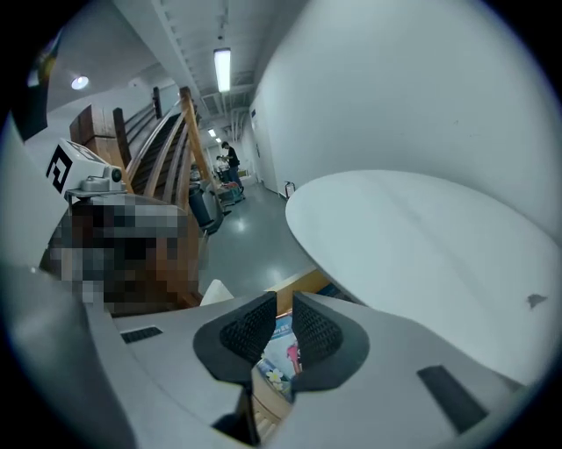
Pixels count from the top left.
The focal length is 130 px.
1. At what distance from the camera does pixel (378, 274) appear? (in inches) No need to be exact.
Its depth is about 4 in.
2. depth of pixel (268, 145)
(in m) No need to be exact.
Looks like 2.36 m.
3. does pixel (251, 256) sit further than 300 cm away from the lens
No.
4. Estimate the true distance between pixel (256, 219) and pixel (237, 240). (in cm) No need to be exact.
Roughly 55 cm.
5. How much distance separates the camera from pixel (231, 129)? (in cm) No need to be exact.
The camera is 401 cm from pixel (231, 129).
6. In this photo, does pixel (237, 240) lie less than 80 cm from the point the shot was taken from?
No.
